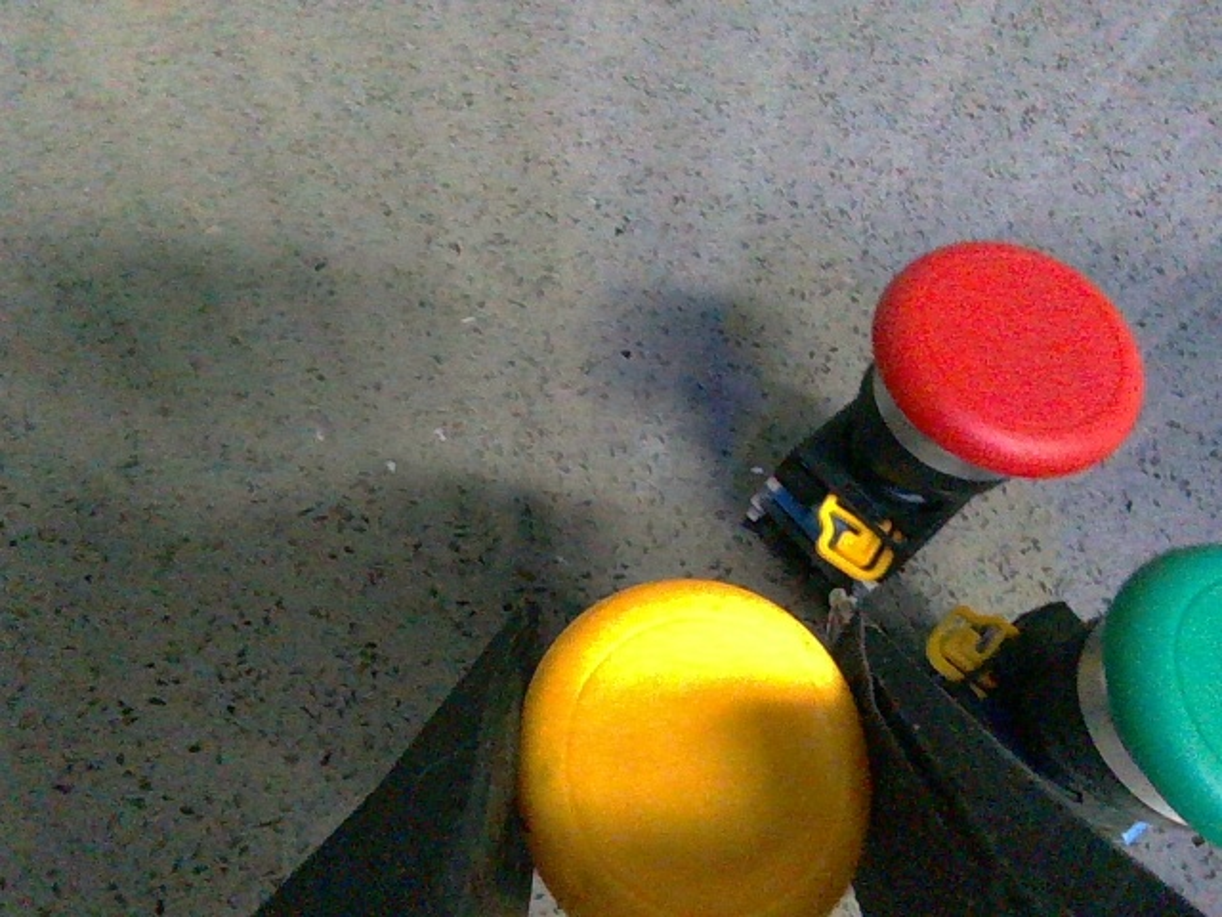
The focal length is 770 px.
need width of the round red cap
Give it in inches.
~1.5 inches.
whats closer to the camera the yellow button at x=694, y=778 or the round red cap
The yellow button.
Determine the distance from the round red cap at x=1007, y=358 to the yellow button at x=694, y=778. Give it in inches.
~2.8 inches.
